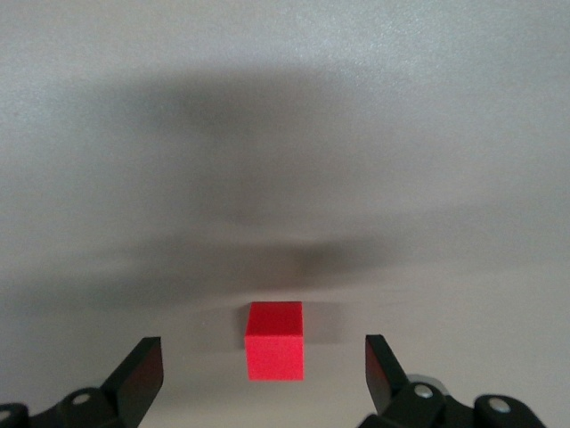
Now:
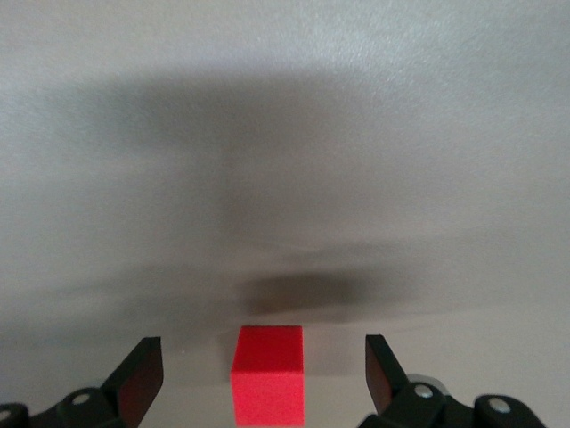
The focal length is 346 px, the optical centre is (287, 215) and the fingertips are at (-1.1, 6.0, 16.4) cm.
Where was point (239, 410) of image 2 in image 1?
[251, 366]
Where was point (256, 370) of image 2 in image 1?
[265, 333]
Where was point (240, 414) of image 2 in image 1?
[252, 370]
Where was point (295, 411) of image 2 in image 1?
[296, 368]
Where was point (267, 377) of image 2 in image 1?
[273, 339]
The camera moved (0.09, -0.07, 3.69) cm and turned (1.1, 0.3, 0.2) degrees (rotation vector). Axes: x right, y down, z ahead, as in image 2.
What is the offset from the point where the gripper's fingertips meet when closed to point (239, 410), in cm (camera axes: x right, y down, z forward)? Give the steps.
In image 1: (251, 366)
Lens distortion: small
Without the rotation = (251, 366) rotated by (-1.1, -0.3, -0.2) degrees = (249, 374)
Disparity in y = 374 - 410 = -36 px
Pixels from centre = 374 - 215 = 159 px
Depth = (focal length * move down - pixels from centre * move ahead) / disparity = (346 * (-0.07) - 159 * 3.69) / (-36) = (-24.22 - 586.71) / (-36) = -610.93 / (-36) = 17.0 cm
Right of the camera = (x - centre x) * depth / focal length = (239 - 287) * 17.0 / 346 = -2.4 cm
Down from the camera = (y - centre y) * depth / focal length = (410 - 215) * 17.0 / 346 = 9.6 cm
From the fingertips = (right, down, depth) - fingertips = (-2.4, 9.6, 17.0) - (-1.1, 6.0, 16.4) = (-1.3, 3.6, 0.6) cm
Between the fingers? no
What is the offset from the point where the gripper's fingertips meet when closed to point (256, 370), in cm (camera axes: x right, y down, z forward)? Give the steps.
In image 1: (265, 333)
Lens distortion: small
Without the rotation = (265, 333) rotated by (-1.1, -0.3, -0.2) degrees = (263, 341)
Disparity in y = 341 - 370 = -29 px
Pixels from centre = 341 - 215 = 126 px
Depth = (focal length * move down - pixels from centre * move ahead) / disparity = (346 * (-0.07) - 126 * 3.69) / (-29) = (-24.22 - 464.94) / (-29) = -489.16 / (-29) = 16.9 cm
Right of the camera = (x - centre x) * depth / focal length = (256 - 287) * 16.9 / 346 = -1.5 cm
Down from the camera = (y - centre y) * depth / focal length = (370 - 215) * 16.9 / 346 = 7.6 cm
From the fingertips = (right, down, depth) - fingertips = (-1.5, 7.6, 16.9) - (-1.1, 6.0, 16.4) = (-0.4, 1.6, 0.5) cm
Between the fingers? maybe
